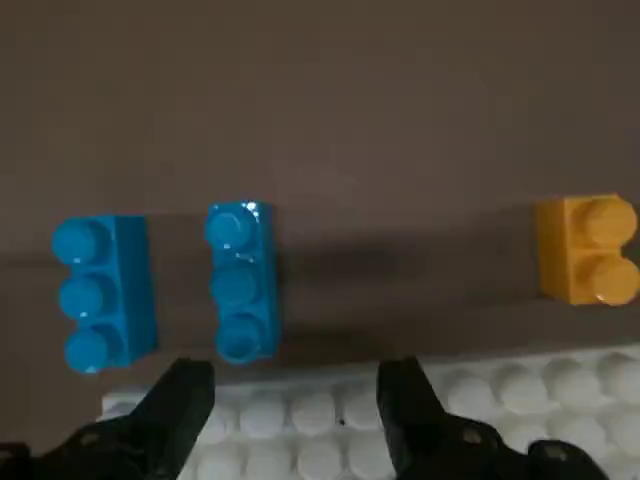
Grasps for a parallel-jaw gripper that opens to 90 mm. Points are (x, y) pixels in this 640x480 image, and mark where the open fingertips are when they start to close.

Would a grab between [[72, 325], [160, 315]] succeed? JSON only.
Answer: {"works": true}

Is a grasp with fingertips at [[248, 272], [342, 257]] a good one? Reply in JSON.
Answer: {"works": false, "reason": "finger_hits_object"}

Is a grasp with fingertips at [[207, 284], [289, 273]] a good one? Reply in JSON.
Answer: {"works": true}

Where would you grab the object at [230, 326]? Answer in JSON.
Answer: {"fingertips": [[205, 280], [288, 275]]}

